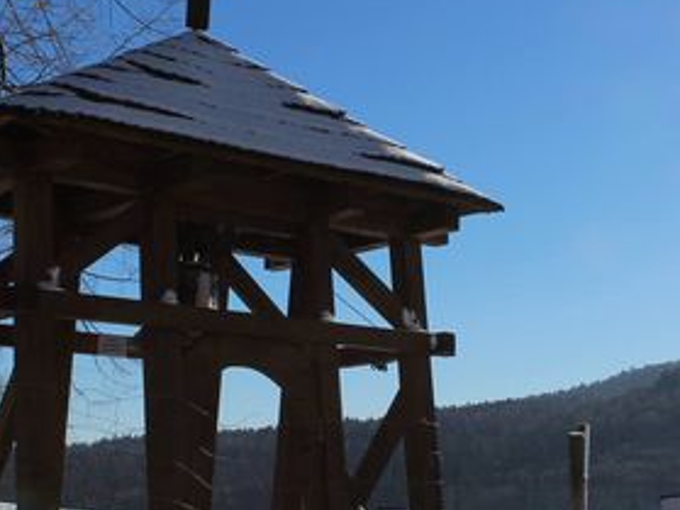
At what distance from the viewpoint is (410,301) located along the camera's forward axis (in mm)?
8791

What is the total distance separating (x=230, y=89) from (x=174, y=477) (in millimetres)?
2371

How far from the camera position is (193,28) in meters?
9.28

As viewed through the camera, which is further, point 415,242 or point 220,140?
point 415,242

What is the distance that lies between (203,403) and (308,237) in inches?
47.4

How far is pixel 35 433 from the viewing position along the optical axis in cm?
695

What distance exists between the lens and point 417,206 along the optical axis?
8.79 m

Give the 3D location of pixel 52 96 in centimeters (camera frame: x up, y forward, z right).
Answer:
(80, 722, -143)

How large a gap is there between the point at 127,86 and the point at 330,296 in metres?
1.66

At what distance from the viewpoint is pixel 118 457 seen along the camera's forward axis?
225ft

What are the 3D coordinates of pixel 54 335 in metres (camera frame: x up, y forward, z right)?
(-0.41, 7.21, -1.42)

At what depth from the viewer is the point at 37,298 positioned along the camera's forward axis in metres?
7.02

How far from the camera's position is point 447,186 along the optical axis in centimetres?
844

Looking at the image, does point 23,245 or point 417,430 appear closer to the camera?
point 23,245

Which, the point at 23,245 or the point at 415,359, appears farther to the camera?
the point at 415,359

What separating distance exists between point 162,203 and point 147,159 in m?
0.26

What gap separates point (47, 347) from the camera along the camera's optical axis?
7.13 m

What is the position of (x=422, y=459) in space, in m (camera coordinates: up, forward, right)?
(-1.26, 8.49, 0.51)

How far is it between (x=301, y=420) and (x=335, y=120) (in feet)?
6.21

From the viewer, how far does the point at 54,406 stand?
707cm

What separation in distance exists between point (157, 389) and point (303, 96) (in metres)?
2.34
